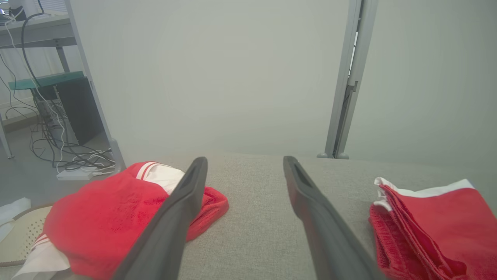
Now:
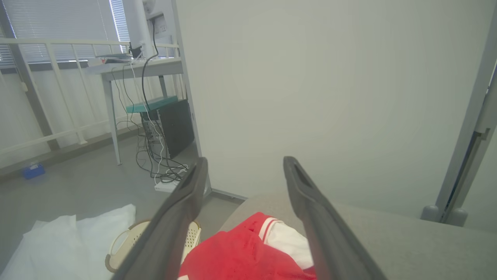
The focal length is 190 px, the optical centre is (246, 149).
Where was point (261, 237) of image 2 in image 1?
[140, 177]
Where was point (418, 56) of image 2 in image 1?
[300, 18]
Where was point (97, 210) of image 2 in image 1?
out of view
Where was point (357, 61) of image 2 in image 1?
[251, 22]
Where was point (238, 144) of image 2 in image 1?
[149, 114]
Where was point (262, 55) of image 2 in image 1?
[161, 13]
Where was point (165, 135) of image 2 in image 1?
[69, 117]
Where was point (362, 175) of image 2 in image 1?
[267, 134]
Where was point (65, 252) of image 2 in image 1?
out of view
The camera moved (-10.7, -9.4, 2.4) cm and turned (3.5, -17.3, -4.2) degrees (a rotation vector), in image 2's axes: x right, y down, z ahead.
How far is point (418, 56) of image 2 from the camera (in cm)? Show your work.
Same point in image 1: (300, 18)
Lens distortion: too large to triangulate
Depth ≈ 47.4 cm
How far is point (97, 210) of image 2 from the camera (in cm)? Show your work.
Same point in image 1: out of view, so can't triangulate
Depth ≈ 109.8 cm
